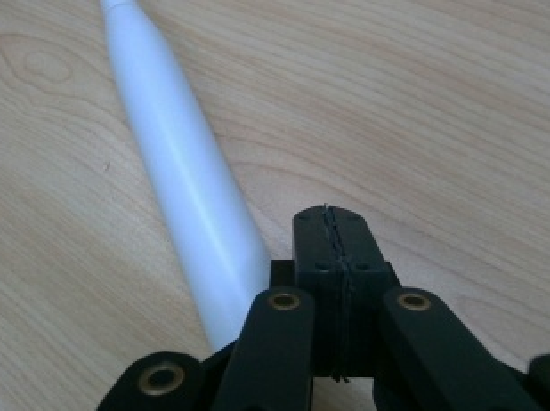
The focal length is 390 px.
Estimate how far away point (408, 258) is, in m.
0.12
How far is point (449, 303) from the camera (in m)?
0.12
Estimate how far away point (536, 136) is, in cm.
13.8
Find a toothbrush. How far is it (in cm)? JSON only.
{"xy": [184, 182], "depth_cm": 12.7}
